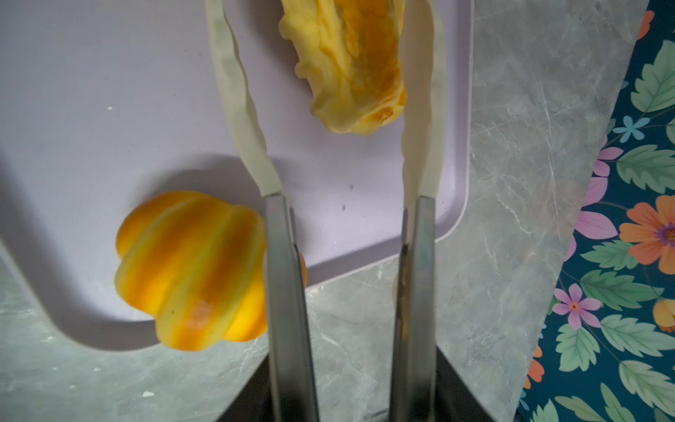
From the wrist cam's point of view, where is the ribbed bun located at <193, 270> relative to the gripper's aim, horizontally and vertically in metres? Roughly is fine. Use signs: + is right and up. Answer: (-0.06, 0.02)
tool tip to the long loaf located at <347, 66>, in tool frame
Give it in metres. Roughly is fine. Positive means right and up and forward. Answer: (0.00, 0.09, 0.06)
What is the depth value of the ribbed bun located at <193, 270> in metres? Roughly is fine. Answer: 0.10
